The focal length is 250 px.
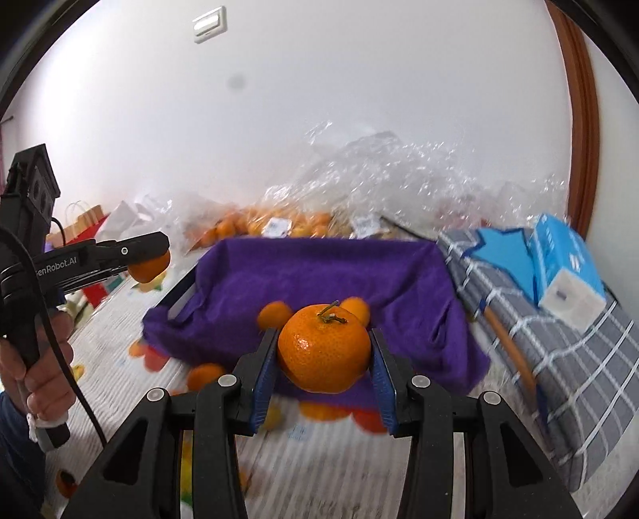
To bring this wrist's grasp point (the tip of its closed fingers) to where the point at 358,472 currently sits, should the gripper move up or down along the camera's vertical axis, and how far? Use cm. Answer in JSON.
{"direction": "down", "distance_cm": 10.4}

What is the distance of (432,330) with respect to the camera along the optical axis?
20.0 centimetres

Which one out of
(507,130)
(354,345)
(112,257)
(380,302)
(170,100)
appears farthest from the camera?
(170,100)

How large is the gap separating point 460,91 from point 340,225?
13.76 inches

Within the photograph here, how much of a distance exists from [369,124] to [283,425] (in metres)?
0.467

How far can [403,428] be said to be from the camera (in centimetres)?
6.3

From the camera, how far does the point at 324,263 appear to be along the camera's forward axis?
344mm

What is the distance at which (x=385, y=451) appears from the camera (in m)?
0.140

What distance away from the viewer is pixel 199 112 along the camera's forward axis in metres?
0.426

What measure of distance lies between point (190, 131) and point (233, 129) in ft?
0.422

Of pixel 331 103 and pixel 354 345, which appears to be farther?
pixel 331 103

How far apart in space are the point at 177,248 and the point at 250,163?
0.768ft

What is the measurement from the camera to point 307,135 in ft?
1.393

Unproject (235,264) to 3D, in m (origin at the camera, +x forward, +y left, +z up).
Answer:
(0.363, 0.137, 0.011)

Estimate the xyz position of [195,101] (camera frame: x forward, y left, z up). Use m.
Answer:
(0.410, 0.297, 0.395)

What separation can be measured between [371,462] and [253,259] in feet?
1.023

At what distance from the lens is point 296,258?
1.165 ft

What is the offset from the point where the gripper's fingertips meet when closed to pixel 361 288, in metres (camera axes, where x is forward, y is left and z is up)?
(0.161, -0.043, 0.017)

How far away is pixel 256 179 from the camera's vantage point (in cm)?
49.4

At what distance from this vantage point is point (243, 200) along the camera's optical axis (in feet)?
1.728

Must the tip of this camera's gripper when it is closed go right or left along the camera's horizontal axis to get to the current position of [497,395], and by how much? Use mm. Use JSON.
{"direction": "right", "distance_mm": 59}

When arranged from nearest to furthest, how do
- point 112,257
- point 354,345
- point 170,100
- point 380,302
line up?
point 354,345
point 112,257
point 380,302
point 170,100

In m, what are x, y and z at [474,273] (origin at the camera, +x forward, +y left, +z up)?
(0.220, -0.155, -0.002)

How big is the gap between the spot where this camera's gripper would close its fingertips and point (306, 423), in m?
0.093

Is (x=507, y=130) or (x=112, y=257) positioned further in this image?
(x=507, y=130)

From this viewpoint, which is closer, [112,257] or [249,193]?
[112,257]

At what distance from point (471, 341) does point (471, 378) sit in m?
0.036
